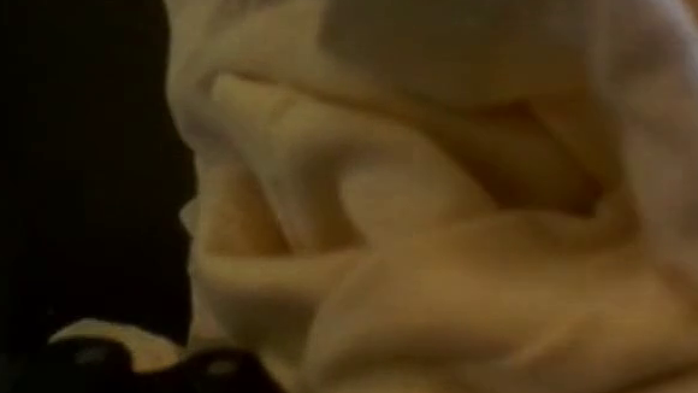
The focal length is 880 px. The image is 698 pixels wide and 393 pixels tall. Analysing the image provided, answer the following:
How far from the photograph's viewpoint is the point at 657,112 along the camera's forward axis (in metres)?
0.083

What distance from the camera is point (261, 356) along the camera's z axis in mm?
120

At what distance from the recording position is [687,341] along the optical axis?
8.2 centimetres

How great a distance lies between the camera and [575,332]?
85 mm

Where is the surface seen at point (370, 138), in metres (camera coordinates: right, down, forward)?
(0.002, -0.007, 0.102)

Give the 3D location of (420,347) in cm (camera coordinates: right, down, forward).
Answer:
(0.7, 1.6, 9.2)

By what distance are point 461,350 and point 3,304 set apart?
467mm

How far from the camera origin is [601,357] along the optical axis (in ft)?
0.274

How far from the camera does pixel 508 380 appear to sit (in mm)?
88

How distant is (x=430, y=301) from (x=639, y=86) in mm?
29

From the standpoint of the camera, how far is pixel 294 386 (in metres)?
0.114

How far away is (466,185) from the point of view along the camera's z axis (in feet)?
0.323

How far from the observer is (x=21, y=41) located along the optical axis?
462mm

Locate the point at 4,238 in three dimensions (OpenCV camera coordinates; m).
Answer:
(-0.204, 0.025, 0.502)
